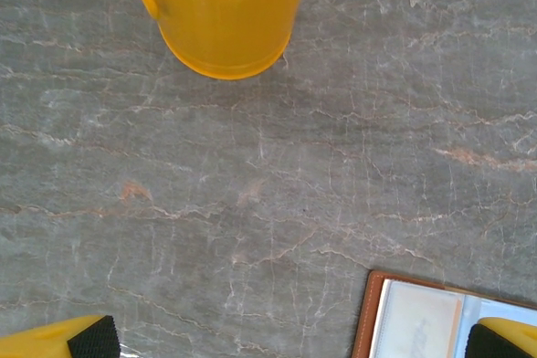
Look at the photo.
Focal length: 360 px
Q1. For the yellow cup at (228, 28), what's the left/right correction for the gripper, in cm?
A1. left by 3.3

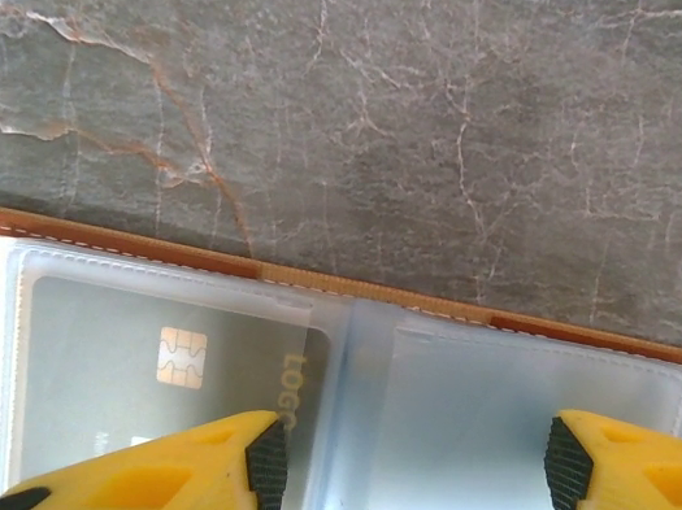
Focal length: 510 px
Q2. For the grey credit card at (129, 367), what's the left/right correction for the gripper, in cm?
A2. left by 5.3

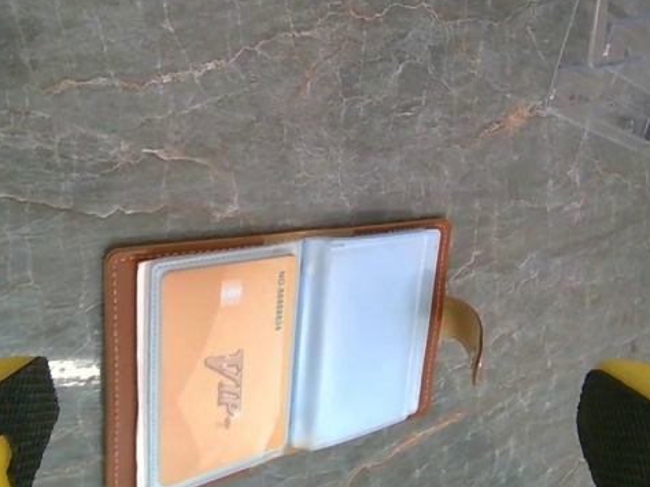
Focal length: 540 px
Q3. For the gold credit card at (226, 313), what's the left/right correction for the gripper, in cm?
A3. left by 3.4

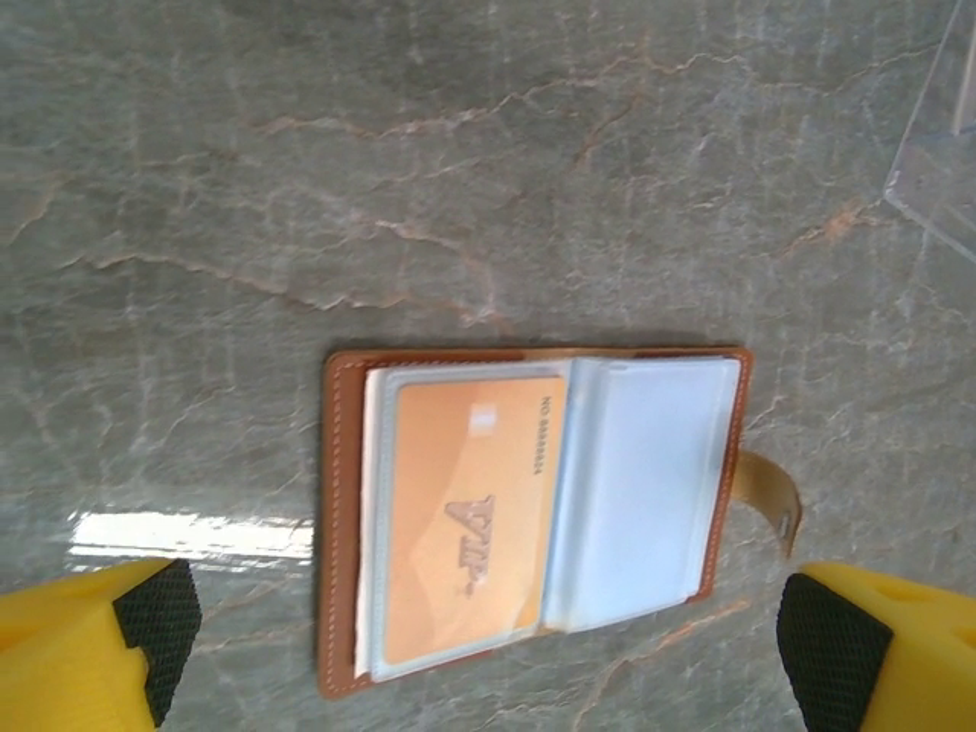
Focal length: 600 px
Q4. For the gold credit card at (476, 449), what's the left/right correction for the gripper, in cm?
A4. left by 0.4

